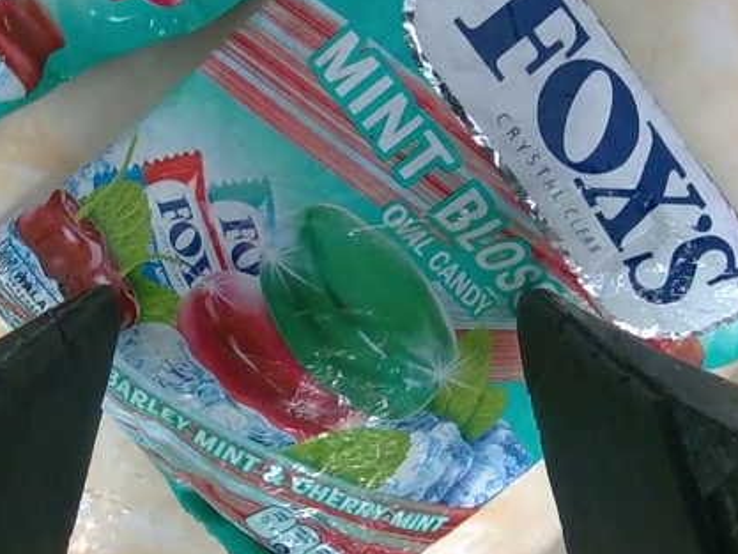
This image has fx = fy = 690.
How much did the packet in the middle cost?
Can't tell from the photo
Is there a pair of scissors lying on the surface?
No, there are no scissors
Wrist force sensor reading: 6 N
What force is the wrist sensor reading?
6 N
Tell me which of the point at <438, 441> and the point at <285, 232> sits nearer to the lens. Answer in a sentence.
For the point at <438, 441> versus the point at <285, 232>, closer to the camera is the point at <285, 232>.
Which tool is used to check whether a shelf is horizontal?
A spirit level
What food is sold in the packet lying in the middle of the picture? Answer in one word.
Candy
